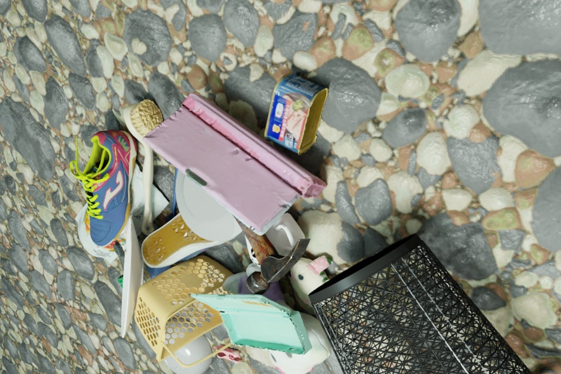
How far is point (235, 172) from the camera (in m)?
0.786
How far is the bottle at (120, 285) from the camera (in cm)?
130.3
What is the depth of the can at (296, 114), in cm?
79.6
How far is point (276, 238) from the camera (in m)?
0.848
